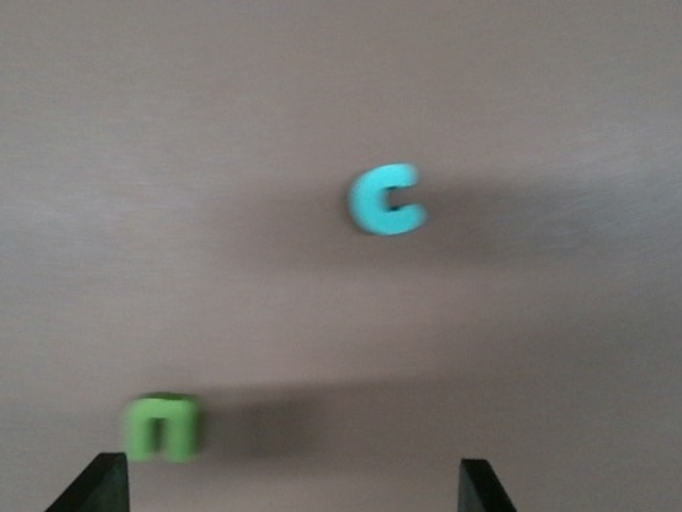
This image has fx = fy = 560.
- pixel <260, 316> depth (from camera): 8 inches
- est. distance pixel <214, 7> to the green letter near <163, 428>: 6 inches
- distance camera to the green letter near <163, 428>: 8 inches
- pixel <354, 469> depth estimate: 9 inches
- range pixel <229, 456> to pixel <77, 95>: 6 inches
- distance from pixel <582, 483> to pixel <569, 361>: 2 inches
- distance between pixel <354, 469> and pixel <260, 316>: 3 inches
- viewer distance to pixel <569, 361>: 9 inches
